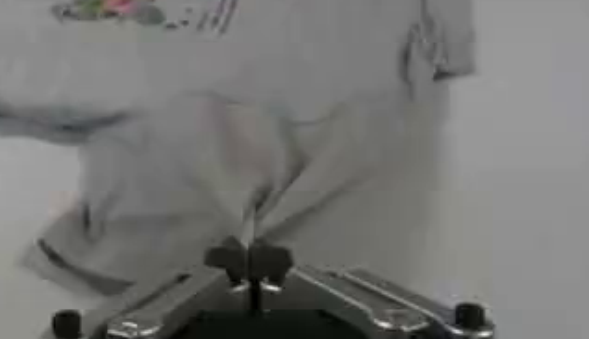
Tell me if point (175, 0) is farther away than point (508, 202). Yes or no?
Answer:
Yes.
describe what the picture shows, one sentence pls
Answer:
A robot gripper is pinching a crumpled grey shirt with a colorful print, lying on a pale surface.
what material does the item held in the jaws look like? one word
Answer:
Fabric
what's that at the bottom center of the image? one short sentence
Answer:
It's a two-fingered gripper with metal linkages and dark tips.
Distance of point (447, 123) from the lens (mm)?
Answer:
I'd estimate 374 millimetres.
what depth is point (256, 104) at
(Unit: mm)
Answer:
Close to 374 millimetres.
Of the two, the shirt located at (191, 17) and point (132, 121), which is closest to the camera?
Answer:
Closer: point (132, 121)
